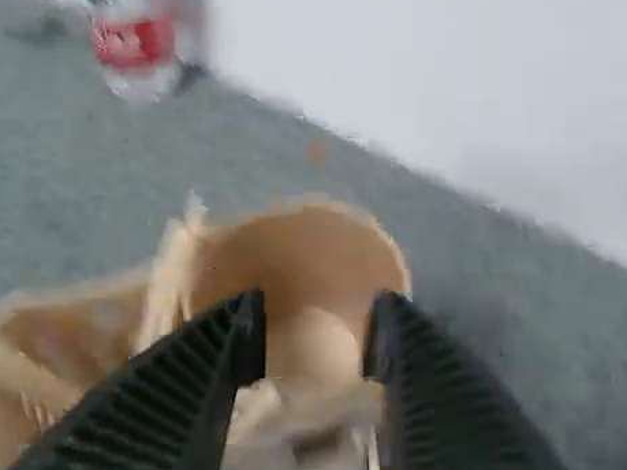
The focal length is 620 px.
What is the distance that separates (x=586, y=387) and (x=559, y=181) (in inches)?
5.62

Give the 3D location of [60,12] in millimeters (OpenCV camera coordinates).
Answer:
(-247, -217, 592)

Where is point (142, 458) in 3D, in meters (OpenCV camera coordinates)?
(-0.023, 0.030, 0.086)

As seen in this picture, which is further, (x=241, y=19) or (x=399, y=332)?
(x=241, y=19)

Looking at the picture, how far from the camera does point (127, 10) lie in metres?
0.47

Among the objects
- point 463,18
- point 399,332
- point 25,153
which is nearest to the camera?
point 399,332

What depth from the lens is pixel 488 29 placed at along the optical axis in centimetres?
40.2

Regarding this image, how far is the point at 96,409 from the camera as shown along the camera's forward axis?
9.2 centimetres

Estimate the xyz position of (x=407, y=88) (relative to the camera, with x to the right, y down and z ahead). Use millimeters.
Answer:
(71, -110, 463)

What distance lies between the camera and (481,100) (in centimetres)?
43.6

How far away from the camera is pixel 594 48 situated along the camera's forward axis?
37.4 cm

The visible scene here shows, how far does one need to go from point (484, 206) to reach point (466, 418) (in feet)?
1.26

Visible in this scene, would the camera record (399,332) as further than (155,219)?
No

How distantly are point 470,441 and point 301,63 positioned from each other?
44.9cm

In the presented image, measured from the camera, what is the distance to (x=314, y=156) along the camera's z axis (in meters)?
0.49

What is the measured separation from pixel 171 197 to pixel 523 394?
0.912ft

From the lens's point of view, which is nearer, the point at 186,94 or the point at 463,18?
the point at 463,18

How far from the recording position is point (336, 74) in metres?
0.49

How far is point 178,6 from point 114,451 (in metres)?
0.49

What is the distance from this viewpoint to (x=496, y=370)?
0.39 m

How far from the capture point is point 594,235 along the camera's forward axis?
44.3 centimetres

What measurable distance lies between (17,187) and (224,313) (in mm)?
413

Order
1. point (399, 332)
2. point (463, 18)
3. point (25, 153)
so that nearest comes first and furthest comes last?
1. point (399, 332)
2. point (463, 18)
3. point (25, 153)
